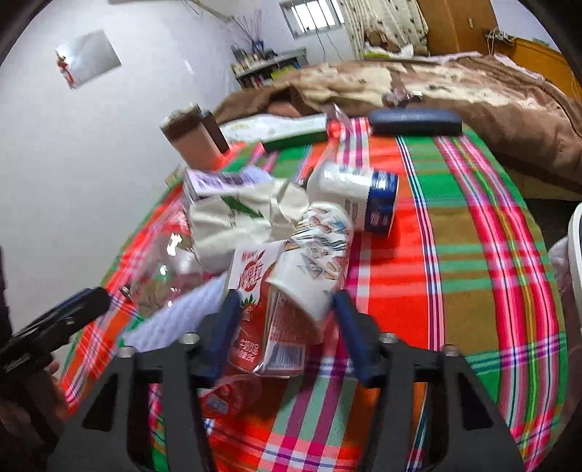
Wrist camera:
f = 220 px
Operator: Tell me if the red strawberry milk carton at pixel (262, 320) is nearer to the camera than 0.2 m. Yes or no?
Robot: yes
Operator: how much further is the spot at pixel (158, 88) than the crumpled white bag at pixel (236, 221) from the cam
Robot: 0.941 m
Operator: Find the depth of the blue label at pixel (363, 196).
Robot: 0.142 m
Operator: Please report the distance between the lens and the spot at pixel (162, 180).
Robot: 1.238 m
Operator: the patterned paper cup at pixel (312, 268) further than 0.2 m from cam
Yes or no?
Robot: no
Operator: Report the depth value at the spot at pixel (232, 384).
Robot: 0.108 m
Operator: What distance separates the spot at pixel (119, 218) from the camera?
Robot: 0.983 m
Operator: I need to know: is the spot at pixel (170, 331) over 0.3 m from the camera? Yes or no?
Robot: no
